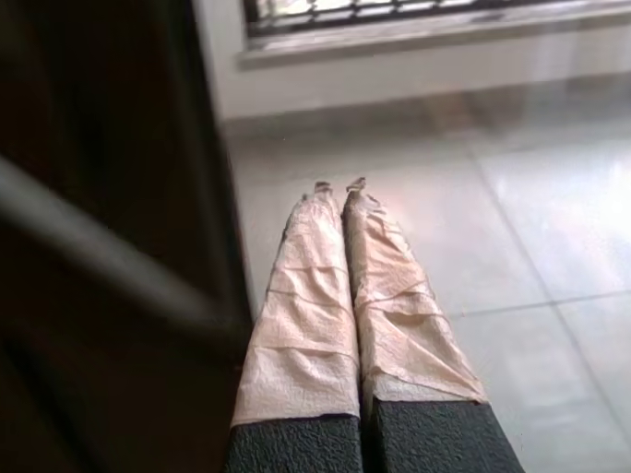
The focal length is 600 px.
i need the depth for pixel 461,81 1.88m.
Which object lies further away from the lens, pixel 613,358 or pixel 591,231? Pixel 591,231.
Which of the two, pixel 585,354 or pixel 571,217, is further from the camera? Pixel 571,217.
nearer the camera? pixel 298,124 or pixel 589,275 Pixel 589,275.
How far is it from pixel 613,358 over to pixel 589,275? 0.25m.
